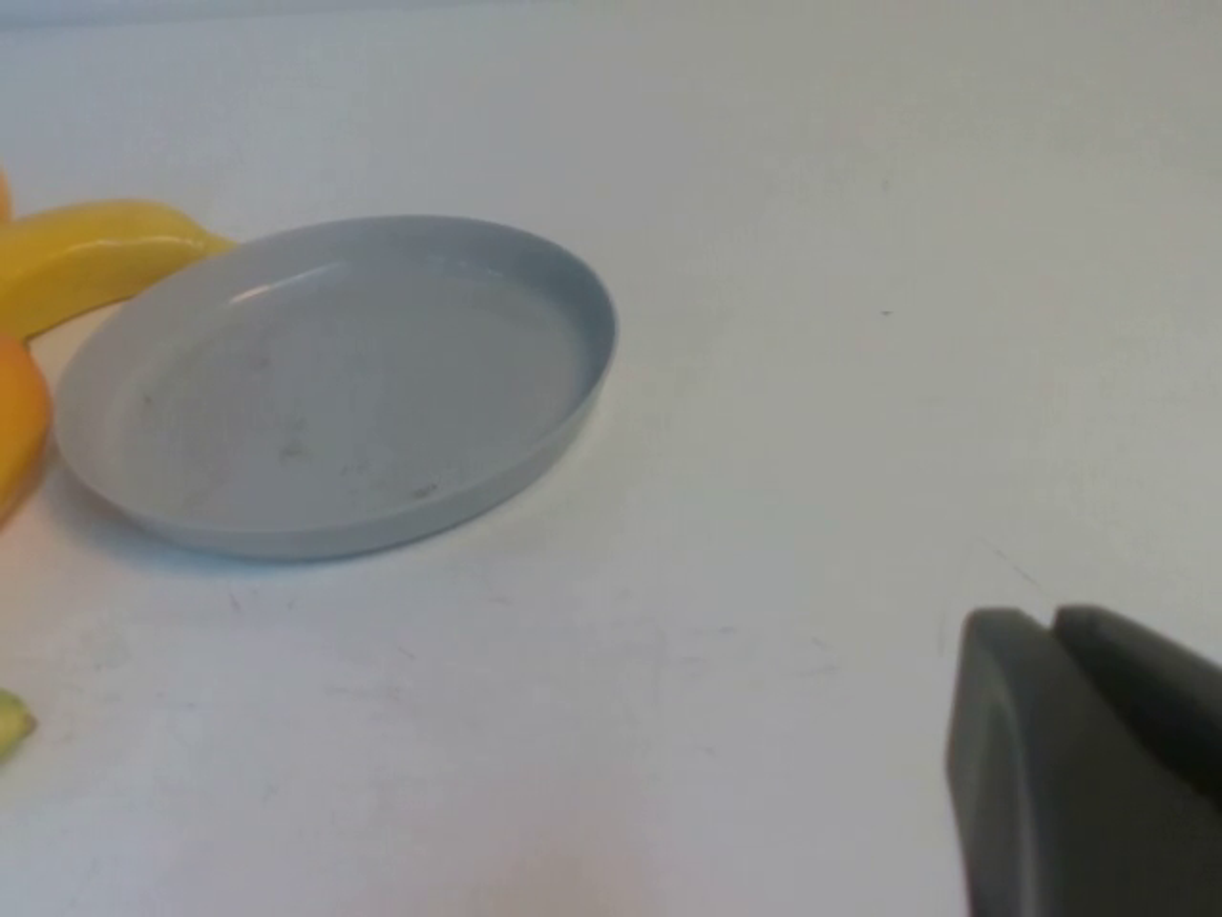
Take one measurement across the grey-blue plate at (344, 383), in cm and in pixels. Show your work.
Physical size ≈ 19.1 cm
Edges: (54, 437), (616, 343)
Size in the image = sqrt((616 - 54)^2 + (437 - 343)^2) = 570 px
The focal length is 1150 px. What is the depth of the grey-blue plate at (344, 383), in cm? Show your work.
Distance from the camera = focal length * physical size / size in the image = 1150 * 19.1 / 570 = 38.5 cm
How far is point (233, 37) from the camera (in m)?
0.75
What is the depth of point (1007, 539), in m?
0.34
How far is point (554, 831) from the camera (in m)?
0.27
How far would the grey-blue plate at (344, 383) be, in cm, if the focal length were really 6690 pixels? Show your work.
Distance from the camera = focal length * physical size / size in the image = 6690 * 19.1 / 570 = 224.2 cm
